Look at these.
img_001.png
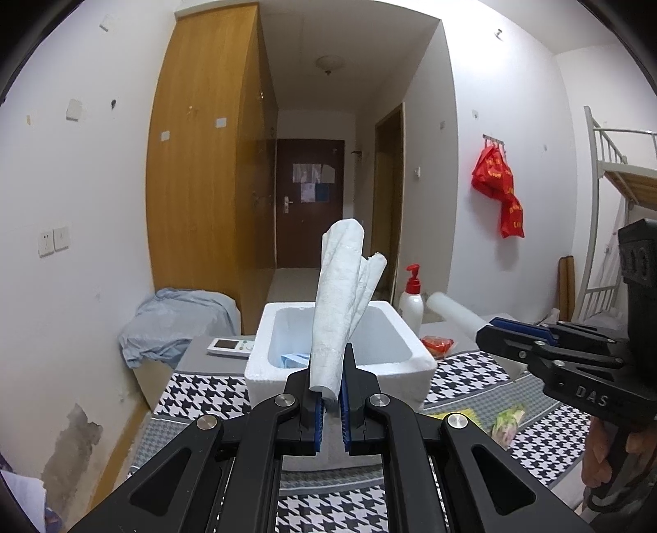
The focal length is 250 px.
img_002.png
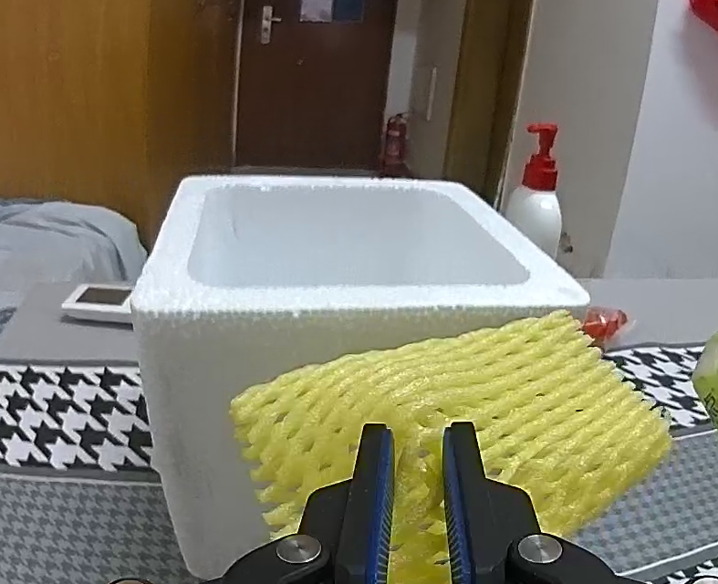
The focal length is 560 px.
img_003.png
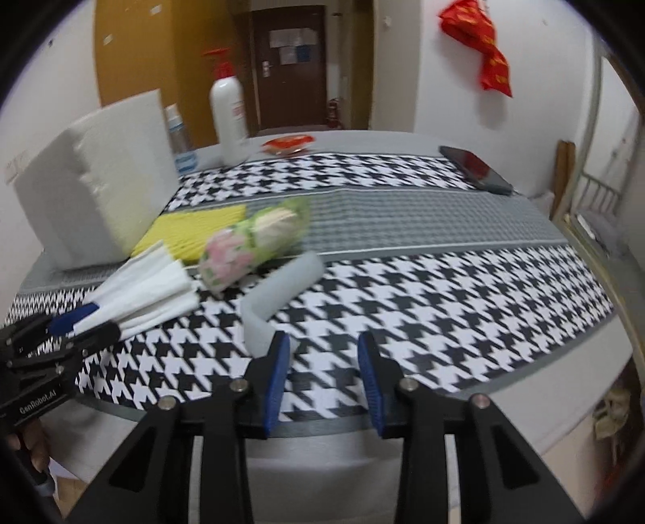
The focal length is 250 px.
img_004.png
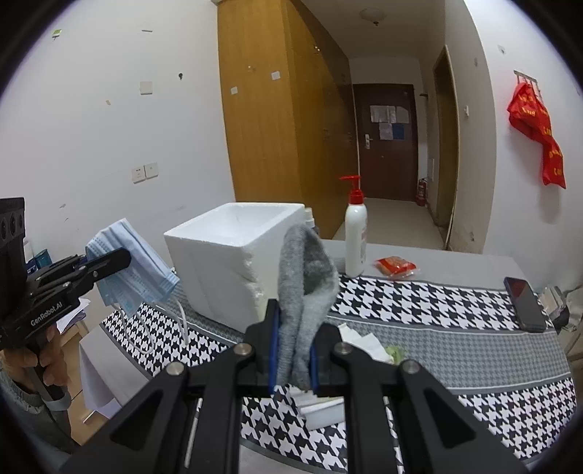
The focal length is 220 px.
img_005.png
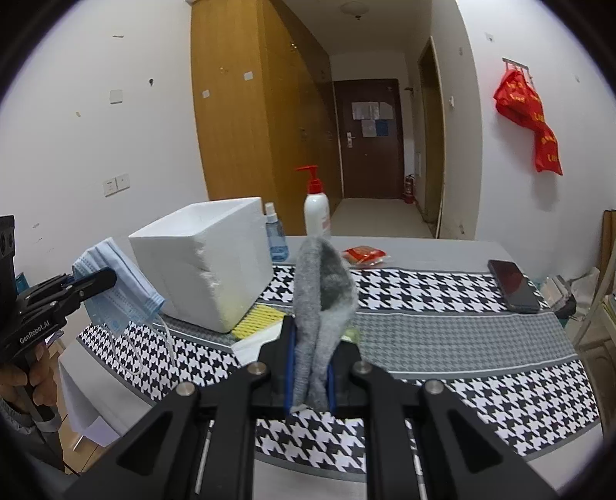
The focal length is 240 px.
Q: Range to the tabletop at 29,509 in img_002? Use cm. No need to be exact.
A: 28 cm
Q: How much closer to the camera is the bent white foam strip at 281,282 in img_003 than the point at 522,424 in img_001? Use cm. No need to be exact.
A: 11 cm
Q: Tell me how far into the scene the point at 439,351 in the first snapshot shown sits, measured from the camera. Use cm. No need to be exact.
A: 49 cm
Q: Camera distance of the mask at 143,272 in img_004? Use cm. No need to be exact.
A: 17 cm
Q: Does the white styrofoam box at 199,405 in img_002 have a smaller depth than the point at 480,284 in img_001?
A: yes
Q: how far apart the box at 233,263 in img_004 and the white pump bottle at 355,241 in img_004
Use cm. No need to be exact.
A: 24 cm
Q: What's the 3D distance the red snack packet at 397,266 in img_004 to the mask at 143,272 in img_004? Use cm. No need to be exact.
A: 43 cm
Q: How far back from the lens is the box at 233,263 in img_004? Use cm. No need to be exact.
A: 26 cm
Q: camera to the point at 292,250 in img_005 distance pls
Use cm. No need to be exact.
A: 56 cm
